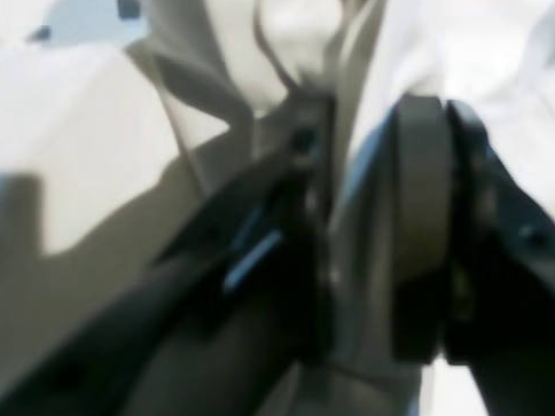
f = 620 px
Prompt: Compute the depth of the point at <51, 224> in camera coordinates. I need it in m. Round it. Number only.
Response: 0.18

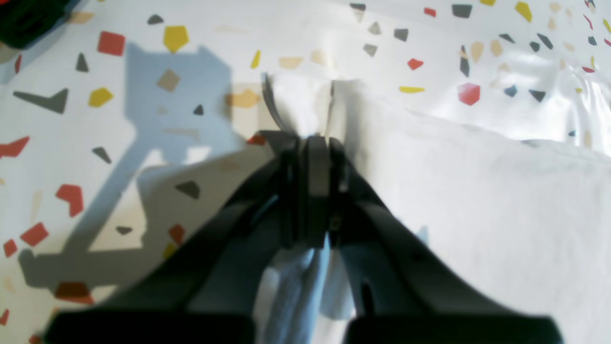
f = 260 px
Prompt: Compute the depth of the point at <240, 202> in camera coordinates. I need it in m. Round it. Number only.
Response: 0.08

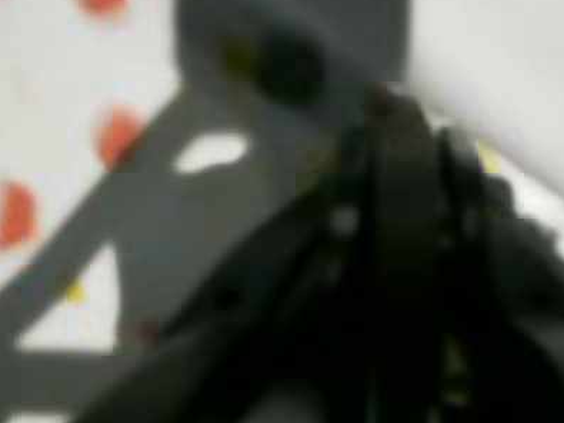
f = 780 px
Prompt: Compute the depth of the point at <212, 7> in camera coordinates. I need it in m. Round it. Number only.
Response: 0.14

